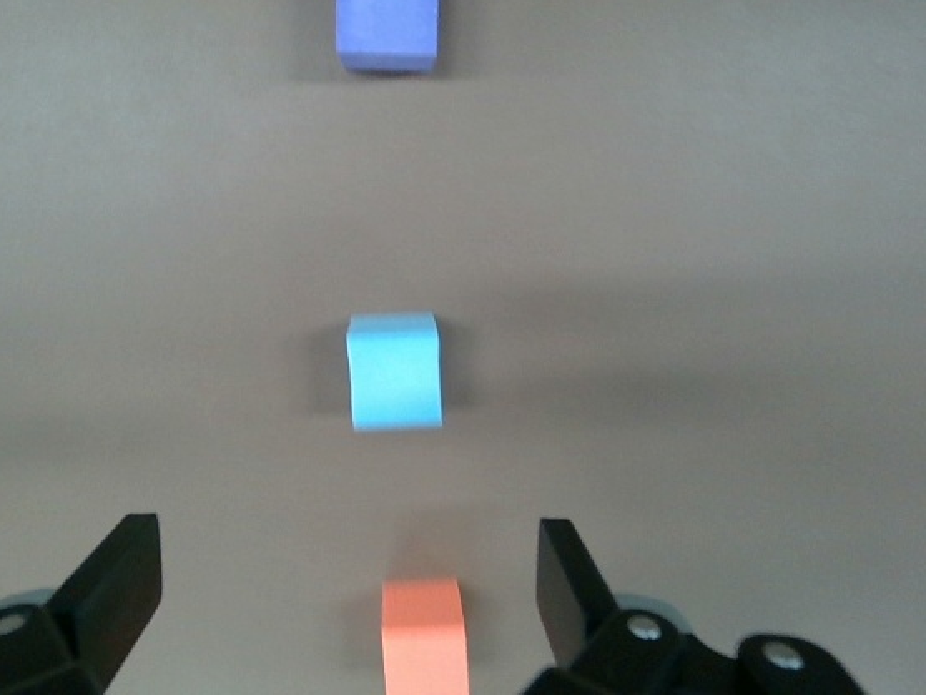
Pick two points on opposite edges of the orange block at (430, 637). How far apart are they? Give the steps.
True size ≈ 6.1 cm
Edge pixels: (381, 640), (466, 635)
Size in the image = √((466 − 381)² + (640 − 635)²) = 85 px
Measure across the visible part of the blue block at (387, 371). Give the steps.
True size ≈ 6.1 cm
Edge pixels: (348, 374), (442, 369)
Size in the image = √((442 − 348)² + (374 − 369)²) = 94 px
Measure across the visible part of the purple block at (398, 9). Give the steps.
True size ≈ 6.1 cm
Edge pixels: (336, 9), (439, 9)
Size in the image = 439 − 336 = 103 px
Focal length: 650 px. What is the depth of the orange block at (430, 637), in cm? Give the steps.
Depth = focal length × true size / size in the image = 650 × 6.1 / 85 = 46.6 cm
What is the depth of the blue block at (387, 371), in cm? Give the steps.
Depth = focal length × true size / size in the image = 650 × 6.1 / 94 = 42.2 cm
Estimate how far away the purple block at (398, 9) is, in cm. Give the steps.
Depth = focal length × true size / size in the image = 650 × 6.1 / 103 = 38.5 cm
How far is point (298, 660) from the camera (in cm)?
52.5
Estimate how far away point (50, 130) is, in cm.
44.1
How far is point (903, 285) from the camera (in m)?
0.47
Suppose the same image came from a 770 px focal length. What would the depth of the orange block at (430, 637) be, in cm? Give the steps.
Depth = focal length × true size / size in the image = 770 × 6.1 / 85 = 55.3 cm
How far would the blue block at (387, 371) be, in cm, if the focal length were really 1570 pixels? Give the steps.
Depth = focal length × true size / size in the image = 1570 × 6.1 / 94 = 101.9 cm
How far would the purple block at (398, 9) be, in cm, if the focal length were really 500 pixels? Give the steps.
Depth = focal length × true size / size in the image = 500 × 6.1 / 103 = 29.6 cm
